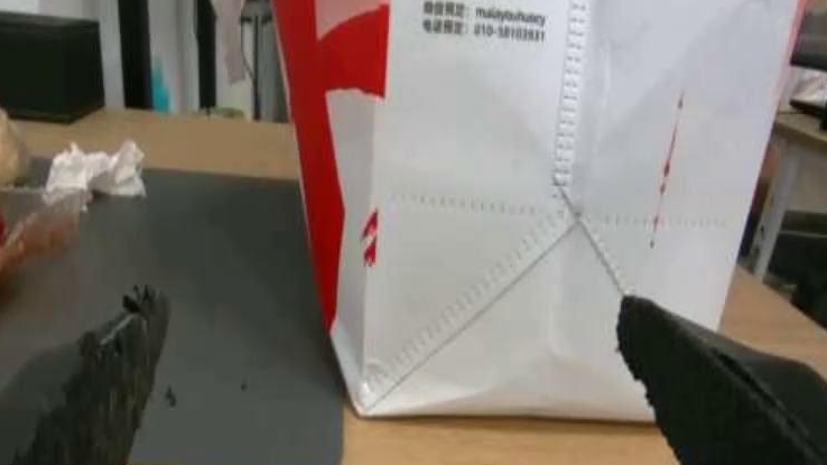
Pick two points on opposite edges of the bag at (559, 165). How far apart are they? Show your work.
True span ~ 24.1 cm
Edges: (300, 165), (760, 165)
Apparent span = 760 - 300 = 460 px
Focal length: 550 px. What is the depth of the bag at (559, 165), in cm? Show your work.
Depth = focal length * true span / apparent span = 550 * 24.1 / 460 = 28.8 cm
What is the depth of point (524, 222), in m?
0.277
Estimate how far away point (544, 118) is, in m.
0.265
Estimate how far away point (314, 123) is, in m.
0.302
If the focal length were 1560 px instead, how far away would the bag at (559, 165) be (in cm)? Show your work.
Depth = focal length * true span / apparent span = 1560 * 24.1 / 460 = 81.7 cm
